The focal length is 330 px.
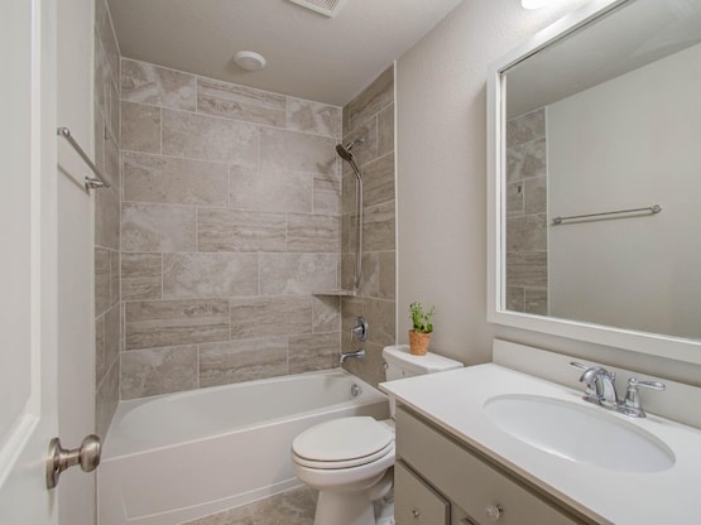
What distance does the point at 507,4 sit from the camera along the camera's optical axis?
1.32m

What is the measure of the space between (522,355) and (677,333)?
1.48ft

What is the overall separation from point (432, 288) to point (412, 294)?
17 centimetres

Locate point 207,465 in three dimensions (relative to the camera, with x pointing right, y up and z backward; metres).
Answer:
(-0.69, -0.98, -1.63)

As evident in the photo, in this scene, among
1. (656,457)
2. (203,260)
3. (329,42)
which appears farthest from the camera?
(203,260)

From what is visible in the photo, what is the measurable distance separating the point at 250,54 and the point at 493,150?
4.96 ft

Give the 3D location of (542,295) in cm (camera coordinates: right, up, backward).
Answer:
(71, -12, -122)

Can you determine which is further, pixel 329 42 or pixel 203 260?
pixel 203 260

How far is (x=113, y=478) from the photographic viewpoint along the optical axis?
57.7 inches

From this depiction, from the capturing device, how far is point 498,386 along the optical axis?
43.3 inches

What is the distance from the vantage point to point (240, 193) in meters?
2.32

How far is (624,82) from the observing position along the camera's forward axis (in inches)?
39.7

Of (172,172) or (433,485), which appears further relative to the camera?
(172,172)

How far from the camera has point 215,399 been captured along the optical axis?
86.7 inches

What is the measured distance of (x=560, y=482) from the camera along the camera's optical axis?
2.02 ft

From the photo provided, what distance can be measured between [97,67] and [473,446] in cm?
194

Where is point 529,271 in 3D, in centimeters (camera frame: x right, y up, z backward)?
(69, -4, -128)

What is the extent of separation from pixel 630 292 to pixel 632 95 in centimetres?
59

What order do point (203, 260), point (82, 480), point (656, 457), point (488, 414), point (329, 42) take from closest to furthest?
point (656, 457), point (488, 414), point (82, 480), point (329, 42), point (203, 260)

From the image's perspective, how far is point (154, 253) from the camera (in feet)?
6.87

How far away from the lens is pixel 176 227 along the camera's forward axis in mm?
2148

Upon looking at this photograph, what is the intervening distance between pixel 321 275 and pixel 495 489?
6.52 feet

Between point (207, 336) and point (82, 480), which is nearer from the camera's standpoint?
point (82, 480)
